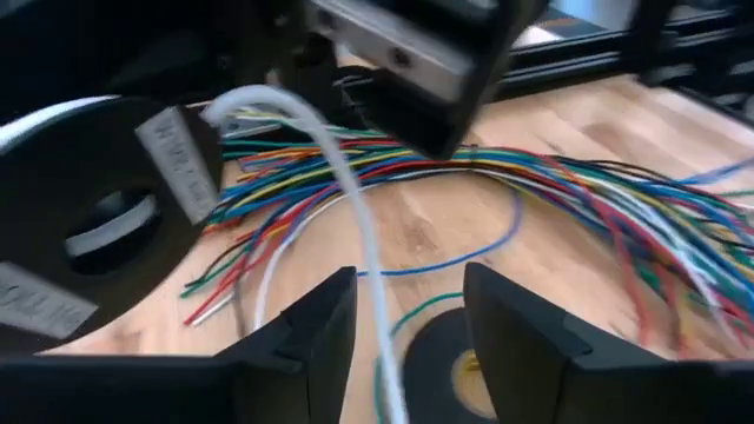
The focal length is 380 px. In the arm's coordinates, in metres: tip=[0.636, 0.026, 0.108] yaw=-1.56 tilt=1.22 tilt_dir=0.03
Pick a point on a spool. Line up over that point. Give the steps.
Spool: at (111, 159)
Where the gripper would land: (417, 404)
Error right in the image ≈ -0.062 m
Error up in the image ≈ -0.004 m
Image right, in the arm's axes = (cos(yaw), sin(yaw)) = (cos(-1.56), sin(-1.56)) = (0.011, -1.000)
Image up, in the arm's axes = (-sin(yaw), cos(yaw)) = (1.000, 0.011)
Move = error right × image right + error up × image up = -0.062 × (0.011, -1.000) + (-0.004) × (1.000, 0.011) = (-0.005, 0.062) m
Goal = tip + move = (0.636, 0.026) + (-0.005, 0.062) = (0.631, 0.088) m
Length of the move = √((-0.005)² + 0.062²) = 0.062 m
Already lined up (within 0.02 m)? 0.062 ≥ 0.02, so no
